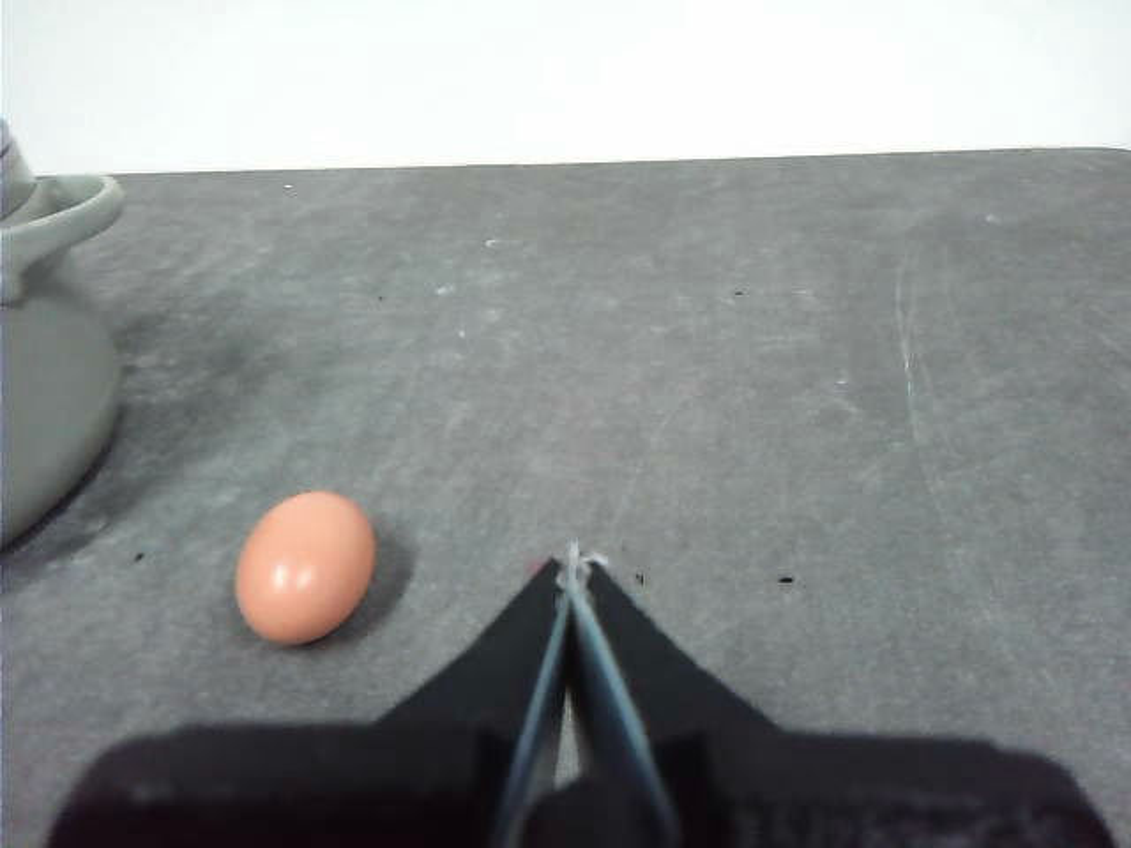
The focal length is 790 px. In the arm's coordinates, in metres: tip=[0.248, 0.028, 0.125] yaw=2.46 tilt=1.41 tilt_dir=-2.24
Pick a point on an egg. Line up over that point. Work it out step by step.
Egg: pixel (304, 567)
Where the gripper would land: below the image
Gap right in the image ≈ -0.091 m
Gap up in the image ≈ 0.096 m
Image right, in the arm's axes = (cos(yaw), sin(yaw)) = (cos(2.46), sin(2.46)) = (-0.777, 0.630)
Image up, in the arm's axes = (-sin(yaw), cos(yaw)) = (-0.630, -0.777)
Move = gap right × image right + gap up × image up = -0.091 × (-0.777, 0.630) + 0.096 × (-0.630, -0.777) = (0.010, -0.132) m
Goal = tip + move = (0.248, 0.028) + (0.010, -0.132) = (0.258, -0.104) m
Distance to move = √(0.010² + (-0.132)²) = 0.132 m
Lined up already (within 0.02 m)? 0.132 ≥ 0.02, so no
